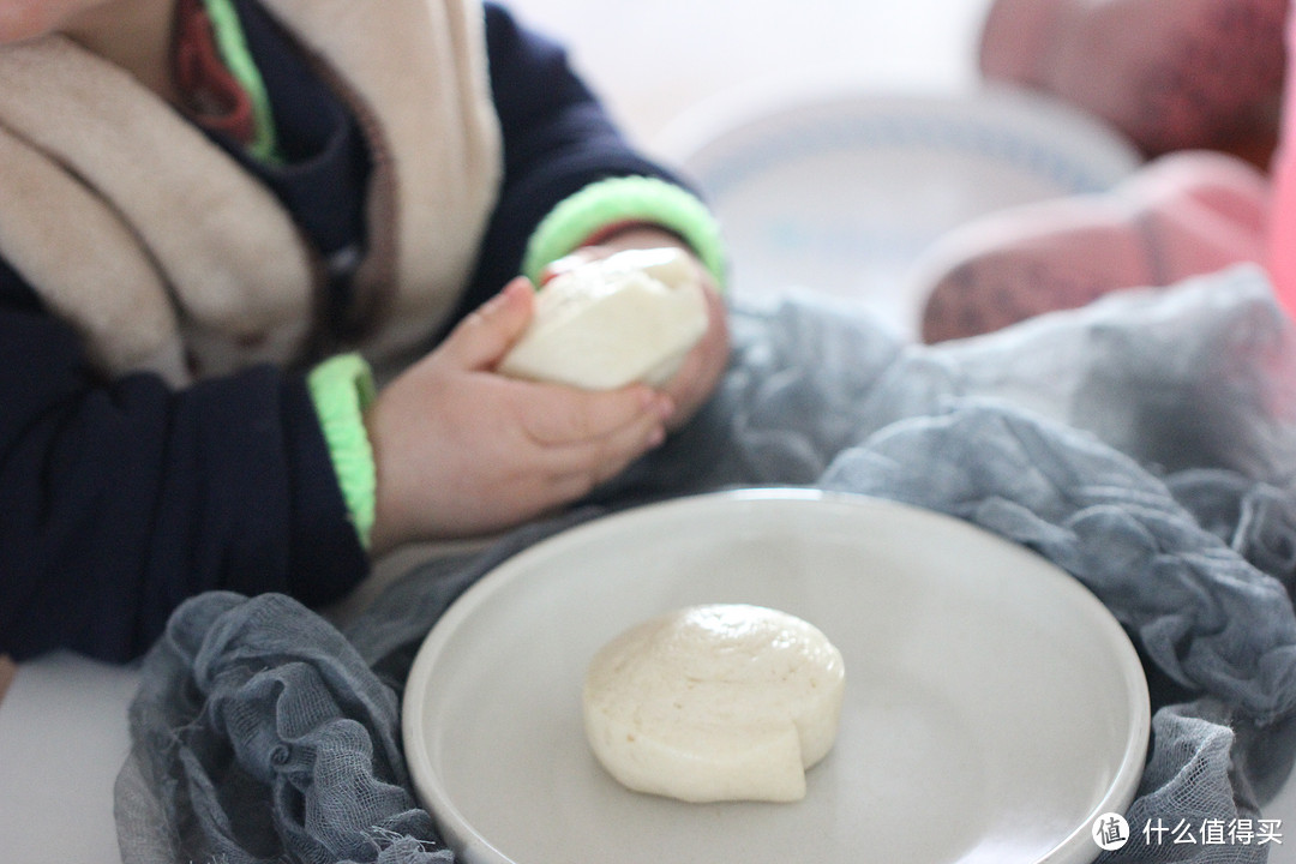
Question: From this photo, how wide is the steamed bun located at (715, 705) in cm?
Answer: around 6.1 centimeters

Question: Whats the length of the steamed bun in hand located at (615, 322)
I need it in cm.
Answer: around 6.2 centimeters

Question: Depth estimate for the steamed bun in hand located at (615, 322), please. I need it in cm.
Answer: around 49.9 centimeters

